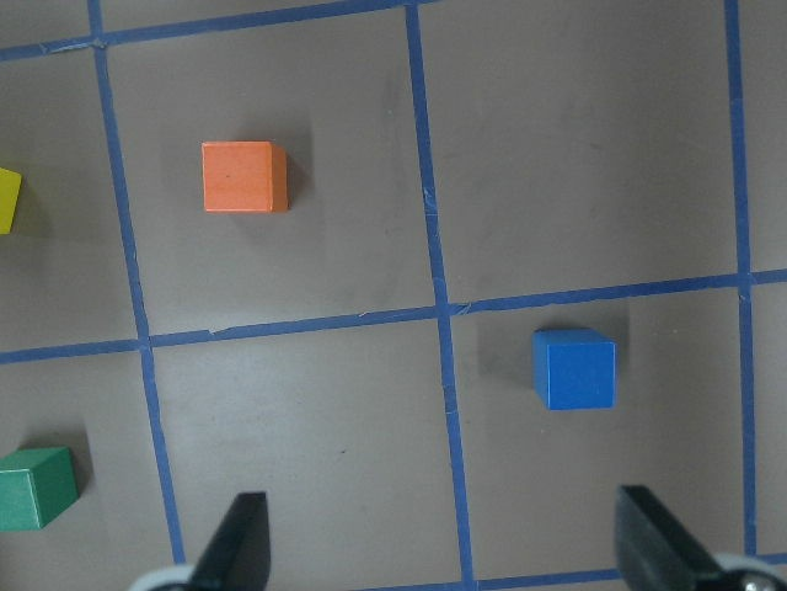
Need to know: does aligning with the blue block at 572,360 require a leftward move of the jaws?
no
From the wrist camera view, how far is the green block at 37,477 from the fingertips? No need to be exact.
41 cm from the fingertips.
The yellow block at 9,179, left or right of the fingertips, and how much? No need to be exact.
Looks like 31 cm to the left.
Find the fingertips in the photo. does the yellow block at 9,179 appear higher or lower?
The yellow block at 9,179 is higher in the photo.
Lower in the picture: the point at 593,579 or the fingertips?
The point at 593,579 is lower in the picture.
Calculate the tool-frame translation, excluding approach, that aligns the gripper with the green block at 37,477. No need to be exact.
The gripper should go 29 cm to the left and 11 cm down.
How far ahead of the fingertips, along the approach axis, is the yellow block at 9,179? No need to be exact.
Close to 29 cm.
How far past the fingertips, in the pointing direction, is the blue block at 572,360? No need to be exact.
25 cm in the pointing direction.
